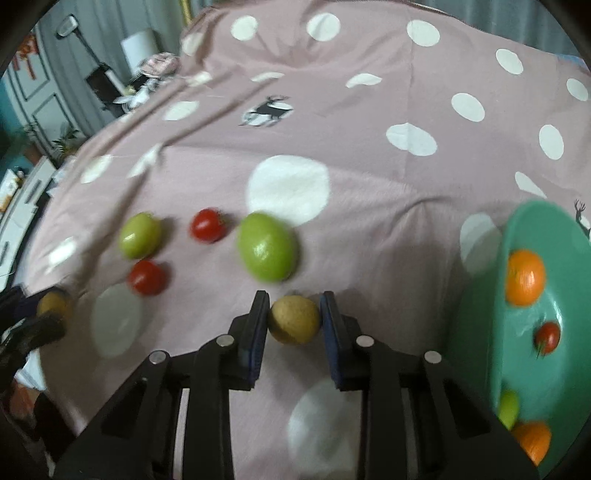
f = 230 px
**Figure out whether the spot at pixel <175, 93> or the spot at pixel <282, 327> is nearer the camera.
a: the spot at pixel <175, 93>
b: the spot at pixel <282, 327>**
b

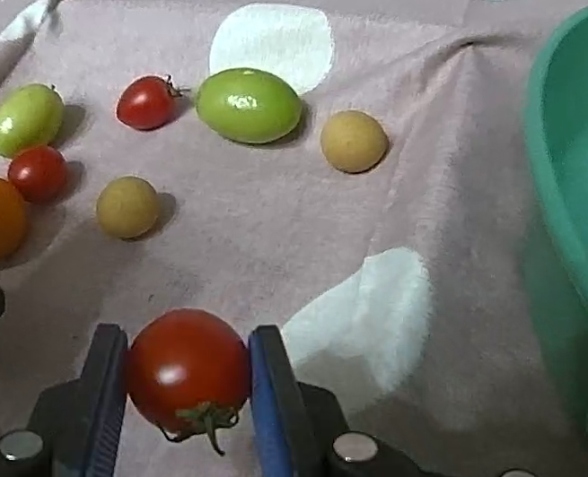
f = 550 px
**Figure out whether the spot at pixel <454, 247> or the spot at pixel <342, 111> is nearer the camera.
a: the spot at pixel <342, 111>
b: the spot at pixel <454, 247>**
b

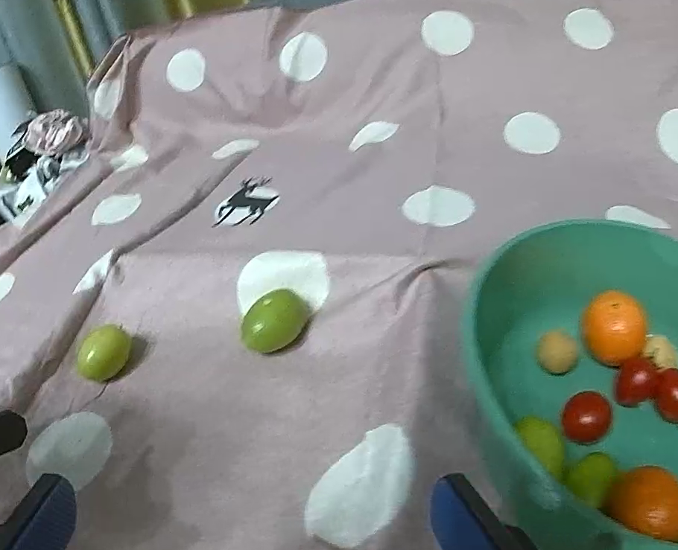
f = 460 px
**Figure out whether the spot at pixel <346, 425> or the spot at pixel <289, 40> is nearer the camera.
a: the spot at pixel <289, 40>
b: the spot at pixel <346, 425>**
b

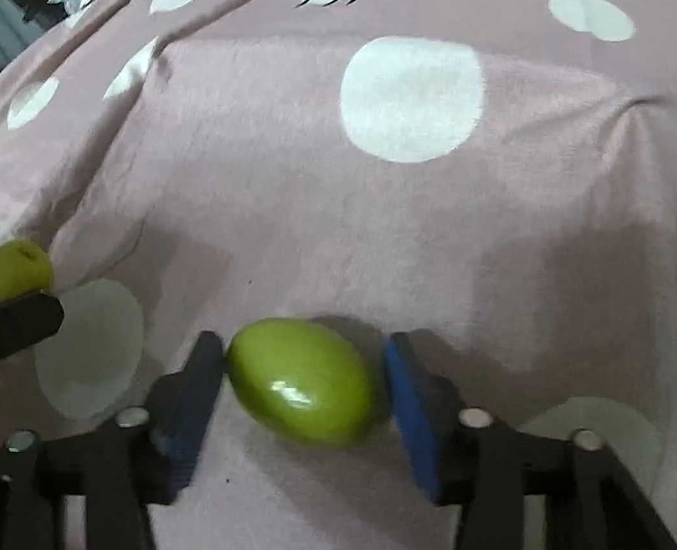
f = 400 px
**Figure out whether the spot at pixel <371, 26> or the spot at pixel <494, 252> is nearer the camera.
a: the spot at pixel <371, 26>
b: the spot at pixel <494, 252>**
b

